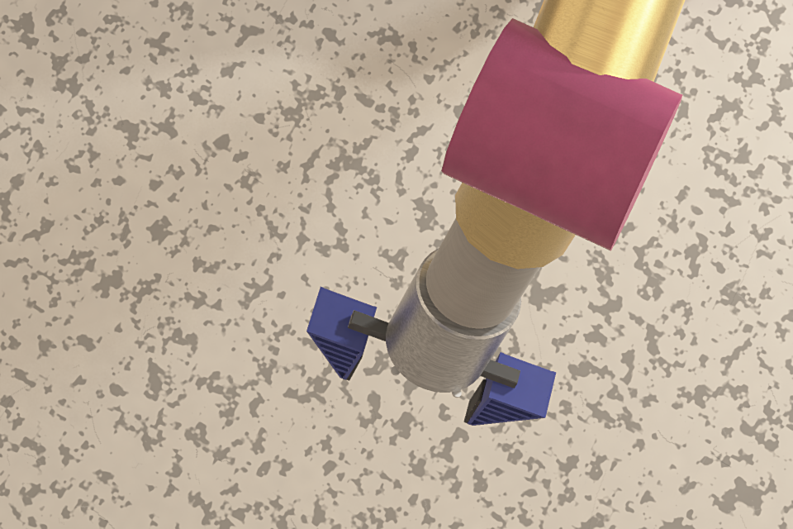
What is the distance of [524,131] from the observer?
1.066 m

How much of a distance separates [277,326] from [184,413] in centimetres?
8.9

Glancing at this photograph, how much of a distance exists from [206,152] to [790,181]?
41.8 centimetres

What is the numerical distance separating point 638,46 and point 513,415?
0.271m

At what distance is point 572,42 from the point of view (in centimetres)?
108.0

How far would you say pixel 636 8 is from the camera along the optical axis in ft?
3.553

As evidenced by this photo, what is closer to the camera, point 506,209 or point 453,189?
point 506,209

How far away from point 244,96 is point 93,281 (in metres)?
0.172

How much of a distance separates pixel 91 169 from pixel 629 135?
740 millimetres

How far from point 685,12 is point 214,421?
451 mm

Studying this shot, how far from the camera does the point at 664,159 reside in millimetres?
1733

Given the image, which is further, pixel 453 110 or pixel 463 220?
pixel 453 110

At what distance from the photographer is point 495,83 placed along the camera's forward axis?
1.068 metres

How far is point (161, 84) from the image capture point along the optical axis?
1745 mm

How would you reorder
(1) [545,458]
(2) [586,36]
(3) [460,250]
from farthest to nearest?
(1) [545,458], (3) [460,250], (2) [586,36]

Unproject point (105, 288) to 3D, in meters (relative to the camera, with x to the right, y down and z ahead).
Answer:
(-0.205, 0.017, 1.709)

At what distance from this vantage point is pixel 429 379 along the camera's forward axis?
1244mm

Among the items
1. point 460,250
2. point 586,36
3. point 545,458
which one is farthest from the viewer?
point 545,458

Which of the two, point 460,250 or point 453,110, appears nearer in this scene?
point 460,250

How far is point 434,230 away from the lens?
1.720m

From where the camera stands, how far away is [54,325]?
1.702m

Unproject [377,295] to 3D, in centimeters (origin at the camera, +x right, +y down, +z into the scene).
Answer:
(-1.4, 2.2, 170.8)

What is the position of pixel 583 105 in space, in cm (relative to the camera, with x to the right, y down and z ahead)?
(8.2, -7.0, 106.6)
